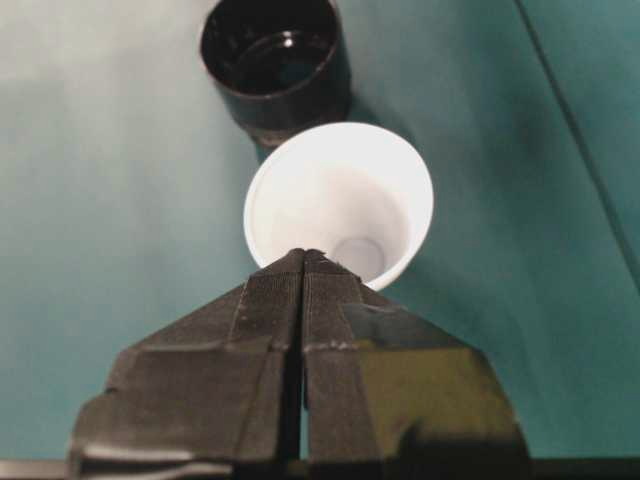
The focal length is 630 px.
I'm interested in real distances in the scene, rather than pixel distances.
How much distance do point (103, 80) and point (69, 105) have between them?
0.087 ft

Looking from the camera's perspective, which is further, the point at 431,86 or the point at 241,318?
the point at 431,86

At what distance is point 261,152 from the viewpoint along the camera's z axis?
0.359m

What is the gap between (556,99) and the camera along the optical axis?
34.3cm

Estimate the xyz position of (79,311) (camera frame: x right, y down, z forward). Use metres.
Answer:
(-0.139, 0.023, 0.343)

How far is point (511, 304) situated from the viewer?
0.309 meters

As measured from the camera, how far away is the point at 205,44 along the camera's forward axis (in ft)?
1.053

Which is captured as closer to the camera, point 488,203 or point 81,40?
point 488,203

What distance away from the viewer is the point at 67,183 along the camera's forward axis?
1.222ft

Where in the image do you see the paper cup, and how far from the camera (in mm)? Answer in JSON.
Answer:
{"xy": [340, 205], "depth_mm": 311}

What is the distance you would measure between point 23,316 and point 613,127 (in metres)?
0.340

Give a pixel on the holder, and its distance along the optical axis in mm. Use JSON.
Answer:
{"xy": [275, 66], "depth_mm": 364}

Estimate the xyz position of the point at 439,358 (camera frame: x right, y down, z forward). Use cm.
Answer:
(1.1, 0.9, 6.6)

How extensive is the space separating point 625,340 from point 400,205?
0.126 metres

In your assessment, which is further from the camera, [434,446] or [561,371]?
[561,371]

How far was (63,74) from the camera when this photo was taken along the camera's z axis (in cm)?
40.1

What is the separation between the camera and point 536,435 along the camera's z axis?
287mm

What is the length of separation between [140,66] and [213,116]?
2.64 inches

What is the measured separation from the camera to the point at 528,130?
33.9cm
